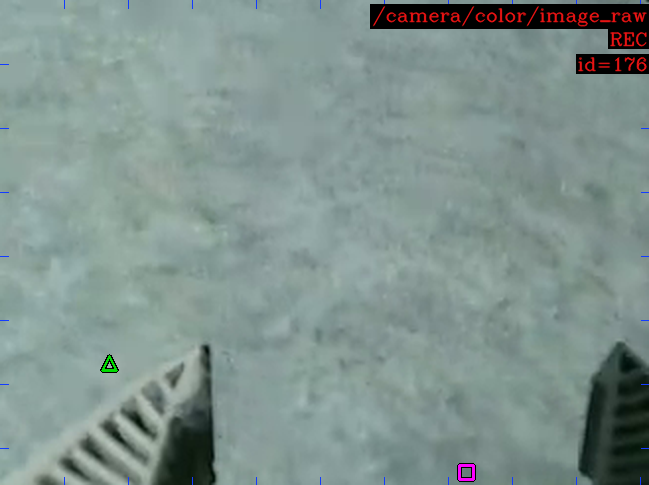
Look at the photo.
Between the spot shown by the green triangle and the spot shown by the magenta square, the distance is 94mm.
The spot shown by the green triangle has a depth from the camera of 232mm.
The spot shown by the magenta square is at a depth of 210mm.
